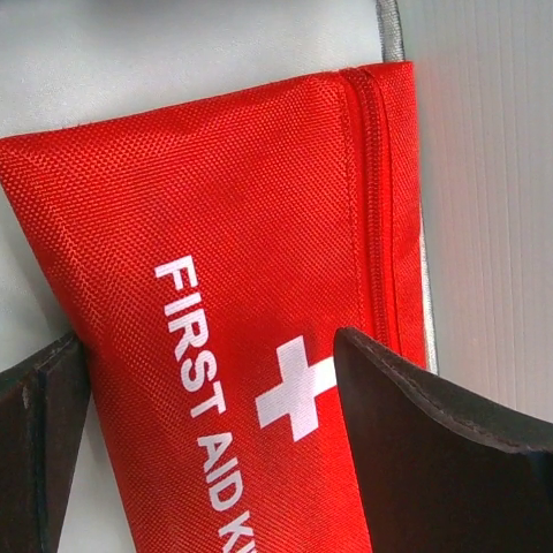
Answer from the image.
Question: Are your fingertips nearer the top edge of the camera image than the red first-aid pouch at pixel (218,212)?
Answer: No

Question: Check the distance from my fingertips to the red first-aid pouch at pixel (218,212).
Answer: Approx. 3.8 centimetres

